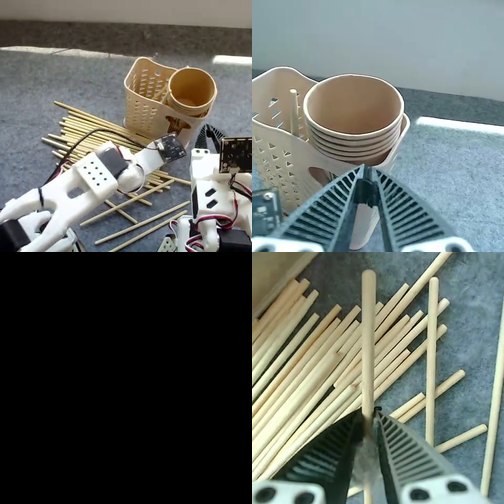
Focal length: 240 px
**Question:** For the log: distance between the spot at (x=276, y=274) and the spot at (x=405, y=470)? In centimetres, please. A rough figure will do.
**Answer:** 14

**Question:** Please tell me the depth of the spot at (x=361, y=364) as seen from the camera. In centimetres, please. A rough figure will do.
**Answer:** 17

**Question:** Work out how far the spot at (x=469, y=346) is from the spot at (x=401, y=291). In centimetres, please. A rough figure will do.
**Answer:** 6

